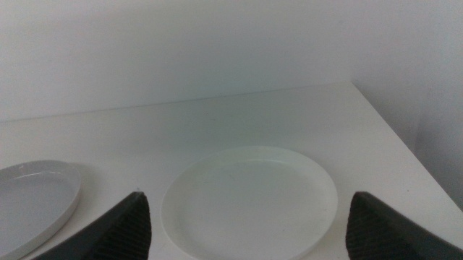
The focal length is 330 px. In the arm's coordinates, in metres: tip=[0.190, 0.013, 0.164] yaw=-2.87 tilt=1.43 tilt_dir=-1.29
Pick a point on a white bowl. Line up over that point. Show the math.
White bowl: at (249, 202)
Spot straight below the gripper: below the picture
Offset right in the picture: about -0.002 m
Offset up in the picture: about 0.191 m
Picture right, in the arm's axes = (cos(yaw), sin(yaw)) = (cos(-2.87), sin(-2.87)) = (-0.963, -0.268)
Picture up, in the arm's axes = (-sin(yaw), cos(yaw)) = (0.268, -0.963)
Move = offset right * picture right + offset up * picture up = -0.002 * (-0.963, -0.268) + 0.191 * (0.268, -0.963) = (0.053, -0.183) m
New position = tip + move = (0.190, 0.013) + (0.053, -0.183) = (0.243, -0.170) m
Length of the move = sqrt(0.053^2 + (-0.183)^2) = 0.191 m
Lined up before the move (within 0.02 m)? 0.191 >= 0.02, so no
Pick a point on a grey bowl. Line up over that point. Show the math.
Grey bowl: at (32, 202)
Spot straight below the gripper: below the picture
Offset right in the picture: about -0.272 m
Offset up in the picture: about 0.228 m
Picture right, in the arm's axes = (cos(yaw), sin(yaw)) = (cos(-2.87), sin(-2.87)) = (-0.963, -0.268)
Picture up, in the arm's axes = (-sin(yaw), cos(yaw)) = (0.268, -0.963)
Move = offset right * picture right + offset up * picture up = -0.272 * (-0.963, -0.268) + 0.228 * (0.268, -0.963) = (0.323, -0.147) m
New position = tip + move = (0.190, 0.013) + (0.323, -0.147) = (0.513, -0.134) m
Length of the move = sqrt(0.323^2 + (-0.147)^2) = 0.355 m
Lined up before the move (within 0.02 m)? 0.355 >= 0.02, so no
